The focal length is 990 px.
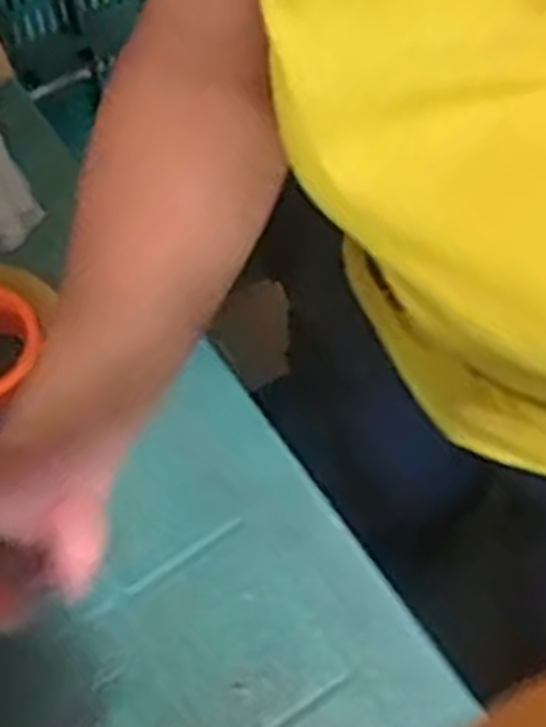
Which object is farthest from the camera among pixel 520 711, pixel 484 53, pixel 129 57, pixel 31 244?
pixel 31 244

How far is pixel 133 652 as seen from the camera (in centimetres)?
55.6

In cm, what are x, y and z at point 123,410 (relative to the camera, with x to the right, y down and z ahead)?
(-7.0, 2.2, 45.5)

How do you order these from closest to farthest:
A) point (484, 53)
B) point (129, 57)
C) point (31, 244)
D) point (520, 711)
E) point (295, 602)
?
point (484, 53)
point (520, 711)
point (129, 57)
point (295, 602)
point (31, 244)

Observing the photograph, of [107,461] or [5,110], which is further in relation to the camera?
[5,110]

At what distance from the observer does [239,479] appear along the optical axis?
0.595m

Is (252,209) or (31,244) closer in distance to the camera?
(252,209)

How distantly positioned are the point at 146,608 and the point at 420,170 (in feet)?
1.194

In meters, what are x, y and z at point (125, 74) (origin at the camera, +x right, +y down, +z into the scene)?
(-0.064, -0.124, 0.431)

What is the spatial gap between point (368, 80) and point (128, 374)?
0.711ft

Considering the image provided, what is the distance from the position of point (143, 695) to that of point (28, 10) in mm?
580

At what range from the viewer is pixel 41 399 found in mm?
437

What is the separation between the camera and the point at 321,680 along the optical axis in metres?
0.547

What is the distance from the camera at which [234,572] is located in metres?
0.574

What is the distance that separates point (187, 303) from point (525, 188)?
213mm

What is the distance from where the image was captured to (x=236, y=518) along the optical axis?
58.7cm

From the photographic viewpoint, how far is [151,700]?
542mm

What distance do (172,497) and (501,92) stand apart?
1.276 ft

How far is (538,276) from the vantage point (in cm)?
28.6

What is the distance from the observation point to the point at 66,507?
0.448 meters

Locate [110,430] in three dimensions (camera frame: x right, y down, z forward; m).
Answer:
(-0.076, 0.031, 0.454)

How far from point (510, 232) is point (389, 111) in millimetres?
48
